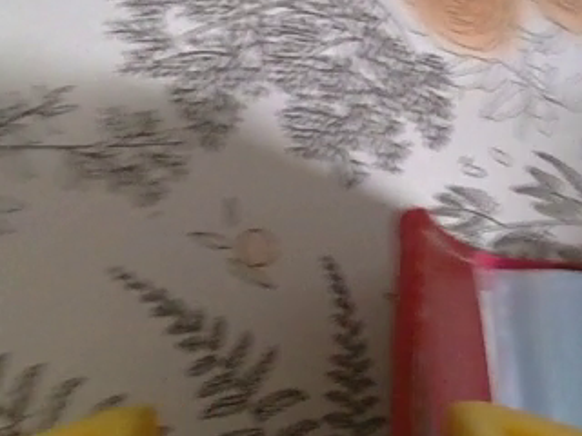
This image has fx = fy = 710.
For this frame, decide whether the end effector is aligned with the small red folding card holder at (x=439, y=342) to within 0.8 inches. No
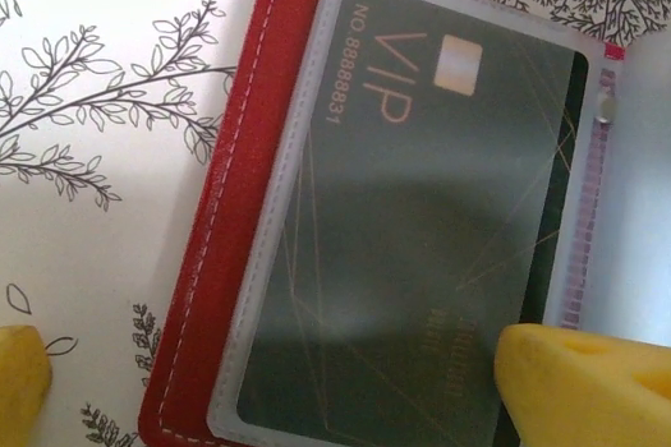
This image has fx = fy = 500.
For this frame, decide whether the end effector is aligned with the black credit card to within 2 inches. Yes
